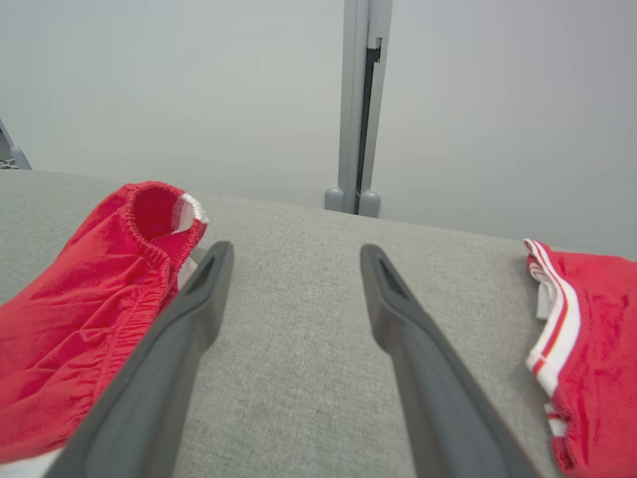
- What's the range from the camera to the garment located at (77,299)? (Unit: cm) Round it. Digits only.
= 17
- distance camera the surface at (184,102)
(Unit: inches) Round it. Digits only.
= 25
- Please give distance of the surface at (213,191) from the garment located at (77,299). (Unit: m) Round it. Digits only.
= 0.60
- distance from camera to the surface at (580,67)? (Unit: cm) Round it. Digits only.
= 43
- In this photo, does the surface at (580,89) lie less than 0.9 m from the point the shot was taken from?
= yes
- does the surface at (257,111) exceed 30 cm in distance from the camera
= yes
